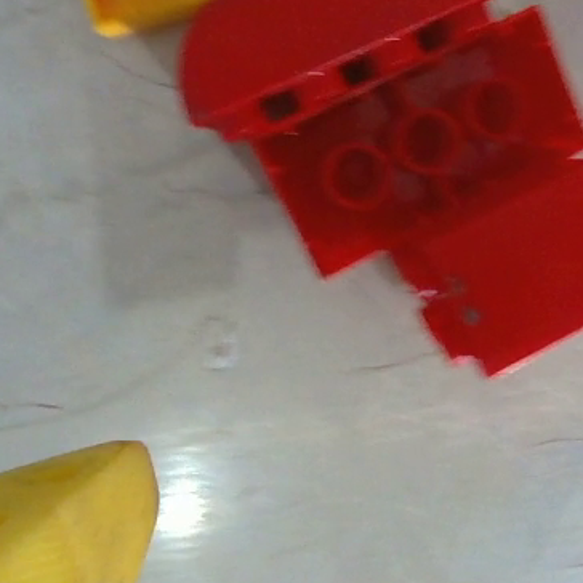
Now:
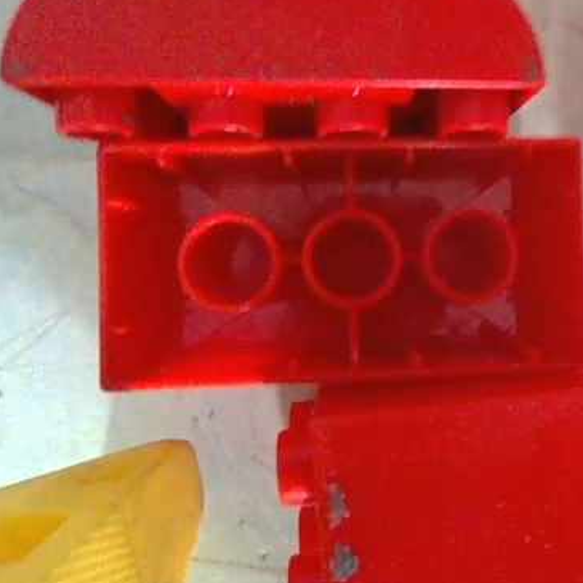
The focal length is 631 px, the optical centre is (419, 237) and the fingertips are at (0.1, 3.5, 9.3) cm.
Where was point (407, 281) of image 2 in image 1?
[462, 140]
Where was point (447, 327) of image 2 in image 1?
[495, 157]
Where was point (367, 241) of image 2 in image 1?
[429, 127]
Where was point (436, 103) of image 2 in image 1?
[444, 21]
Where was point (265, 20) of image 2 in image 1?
[328, 16]
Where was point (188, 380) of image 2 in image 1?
[369, 252]
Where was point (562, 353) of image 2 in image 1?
[570, 142]
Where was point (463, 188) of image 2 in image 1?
[475, 67]
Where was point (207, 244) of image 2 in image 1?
[338, 170]
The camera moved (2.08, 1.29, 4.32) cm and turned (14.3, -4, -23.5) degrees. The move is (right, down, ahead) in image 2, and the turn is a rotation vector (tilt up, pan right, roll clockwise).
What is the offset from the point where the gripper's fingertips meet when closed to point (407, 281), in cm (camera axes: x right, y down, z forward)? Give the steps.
Match in image 1: (462, 140)
Lens distortion: small
Without the rotation = (462, 140) rotated by (-14.3, 4, 23.5) degrees = (509, 328)
Shift in x = 509 - 407 = 102 px
Pixels from centre = 509 - 419 = 90 px
Depth = (focal length * move right - pixels from centre * move ahead) / shift = (631 * 2.08 - 90 * 4.32) / 102 = (1312.48 - 388.8) / 102 = 923.68 / 102 = 9.1 cm
Right of the camera = (x - centre x) * depth / focal length = (407 - 419) * 9.1 / 631 = -0.2 cm
Down from the camera = (y - centre y) * depth / focal length = (281 - 237) * 9.1 / 631 = 0.6 cm
Offset = (right, down, depth) - fingertips = (-0.2, 0.6, 9.1) - (0.1, 3.5, 9.3) = (-0.3, -2.9, -0.2) cm
If I closed now, would that point be between the fingertips? no
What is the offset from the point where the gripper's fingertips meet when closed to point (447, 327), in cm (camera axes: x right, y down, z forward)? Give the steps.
Match in image 1: (495, 157)
Lens distortion: small
Without the rotation = (495, 157) rotated by (-14.3, 4, 23.5) degrees = (534, 358)
Shift in x = 534 - 447 = 87 px
Pixels from centre = 534 - 419 = 115 px
Depth = (focal length * move right - pixels from centre * move ahead) / shift = (631 * 2.08 - 115 * 4.32) / 87 = (1312.48 - 496.8) / 87 = 815.68 / 87 = 9.4 cm
Right of the camera = (x - centre x) * depth / focal length = (447 - 419) * 9.4 / 631 = 0.4 cm
Down from the camera = (y - centre y) * depth / focal length = (327 - 237) * 9.4 / 631 = 1.3 cm
Offset = (right, down, depth) - fingertips = (0.4, 1.3, 9.4) - (0.1, 3.5, 9.3) = (0.3, -2.2, 0.1) cm
If I closed now, would that point be between the fingertips? no
